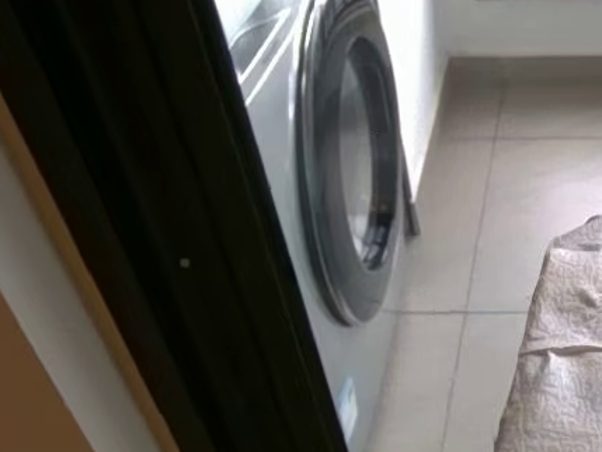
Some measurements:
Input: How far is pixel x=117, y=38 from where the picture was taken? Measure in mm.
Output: 687mm
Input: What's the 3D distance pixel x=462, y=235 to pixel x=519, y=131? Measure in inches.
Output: 14in
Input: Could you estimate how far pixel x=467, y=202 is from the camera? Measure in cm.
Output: 187cm
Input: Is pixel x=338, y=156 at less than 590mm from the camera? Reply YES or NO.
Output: NO
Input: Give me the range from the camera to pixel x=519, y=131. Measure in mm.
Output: 2015mm
